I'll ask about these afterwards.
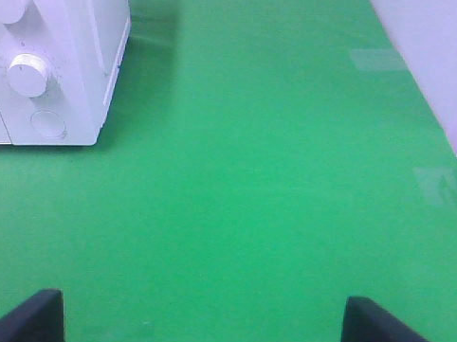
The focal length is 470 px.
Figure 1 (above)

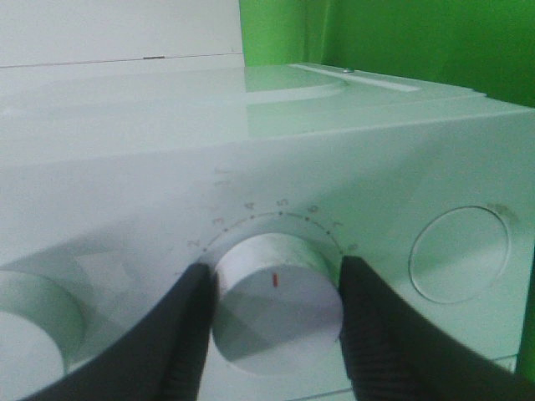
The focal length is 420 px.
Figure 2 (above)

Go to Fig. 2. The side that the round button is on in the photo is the right.
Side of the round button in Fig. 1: left.
